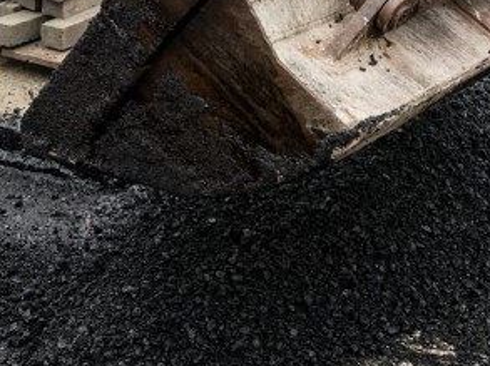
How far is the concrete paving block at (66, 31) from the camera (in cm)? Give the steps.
Edges: (40, 26), (99, 10)
Actual size ≈ 29.9 cm
Size in pixels = √((99 - 40)² + (26 - 10)²) = 61 px
Focal length ≈ 1290 px
Distance from the camera = focal length × actual size / size in pixels = 1290 × 29.9 / 61 = 632.3 cm
